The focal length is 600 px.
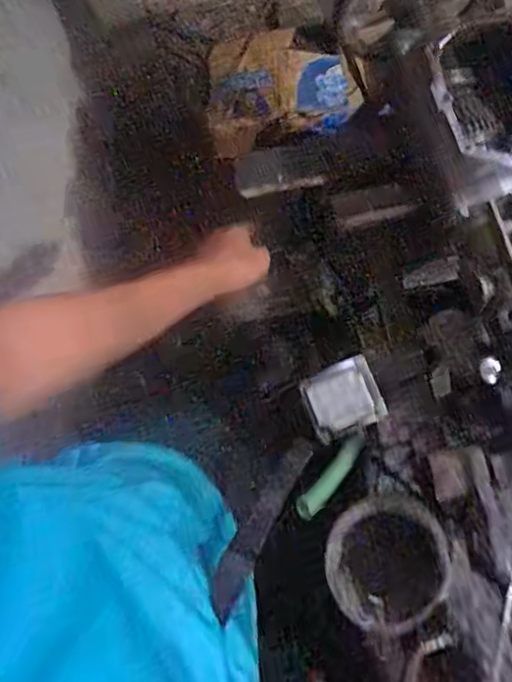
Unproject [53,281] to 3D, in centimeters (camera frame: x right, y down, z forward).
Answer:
(-31.5, -11.0, 101.6)

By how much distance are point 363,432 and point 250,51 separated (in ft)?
3.690

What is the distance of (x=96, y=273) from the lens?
1.040 meters

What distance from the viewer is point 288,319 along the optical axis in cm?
82.6

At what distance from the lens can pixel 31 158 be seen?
1108mm

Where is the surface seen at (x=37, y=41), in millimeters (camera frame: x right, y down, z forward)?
(-378, -516, 987)

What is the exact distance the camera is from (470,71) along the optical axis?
0.657 m

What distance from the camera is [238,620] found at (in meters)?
0.501

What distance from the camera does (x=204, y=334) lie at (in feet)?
2.655

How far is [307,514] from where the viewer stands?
707 millimetres

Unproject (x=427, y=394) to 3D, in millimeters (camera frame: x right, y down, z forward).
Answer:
(212, 56, 757)

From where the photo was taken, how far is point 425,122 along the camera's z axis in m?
0.693

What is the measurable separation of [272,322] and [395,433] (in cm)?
20.7

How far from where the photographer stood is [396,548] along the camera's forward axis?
712 mm
